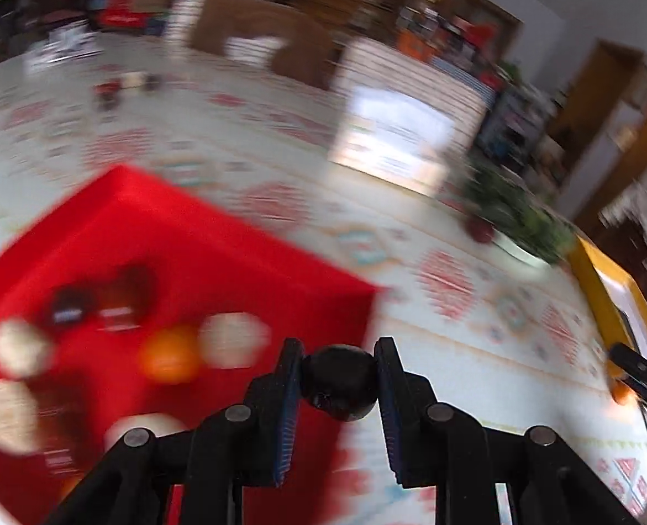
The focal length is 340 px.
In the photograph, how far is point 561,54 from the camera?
3.031 metres

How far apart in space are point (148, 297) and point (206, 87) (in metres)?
0.419

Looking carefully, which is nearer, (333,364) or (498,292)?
(333,364)

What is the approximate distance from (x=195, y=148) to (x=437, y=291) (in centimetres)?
29.8

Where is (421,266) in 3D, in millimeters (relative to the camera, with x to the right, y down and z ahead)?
(99, 4, 333)

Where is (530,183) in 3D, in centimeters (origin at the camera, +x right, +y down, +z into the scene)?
(216.7, -83.3, 303.6)

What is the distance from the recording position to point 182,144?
34.0cm

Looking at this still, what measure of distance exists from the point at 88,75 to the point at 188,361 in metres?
0.536

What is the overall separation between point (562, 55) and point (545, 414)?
494.1 centimetres

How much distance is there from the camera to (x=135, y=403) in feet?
0.511

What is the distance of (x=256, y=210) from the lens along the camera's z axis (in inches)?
12.05

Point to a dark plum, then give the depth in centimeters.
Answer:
(341,384), 10.3 centimeters

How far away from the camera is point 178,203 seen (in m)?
0.241

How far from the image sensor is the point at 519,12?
122.10 inches

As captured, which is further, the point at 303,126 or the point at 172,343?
the point at 303,126

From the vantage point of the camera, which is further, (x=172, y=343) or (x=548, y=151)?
(x=548, y=151)

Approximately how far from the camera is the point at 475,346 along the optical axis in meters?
0.280

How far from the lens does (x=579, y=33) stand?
8.718 feet
